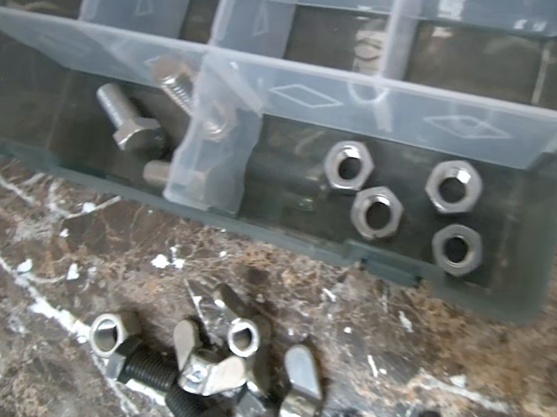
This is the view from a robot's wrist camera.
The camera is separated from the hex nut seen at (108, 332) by 22 cm.
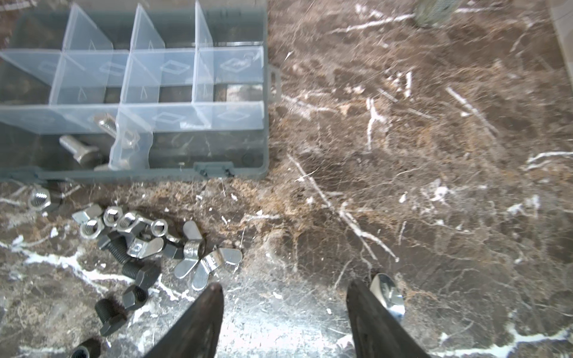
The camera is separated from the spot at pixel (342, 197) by 24 cm.
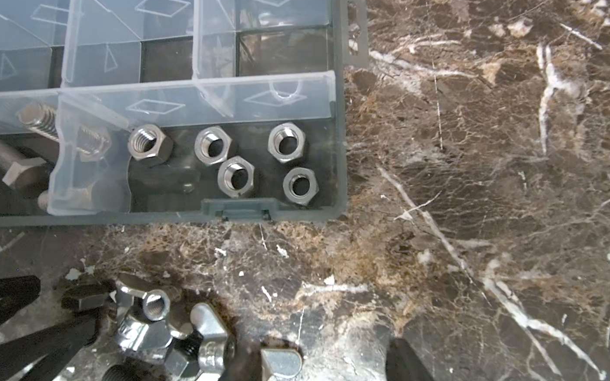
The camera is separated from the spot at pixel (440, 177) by 19 cm.
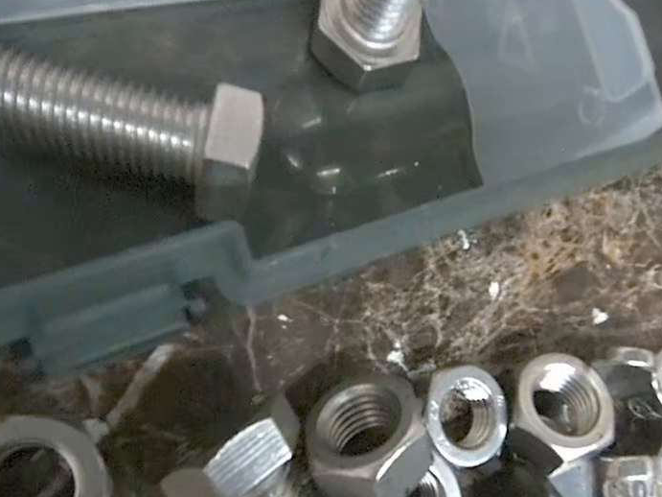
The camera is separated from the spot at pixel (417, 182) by 16 cm.
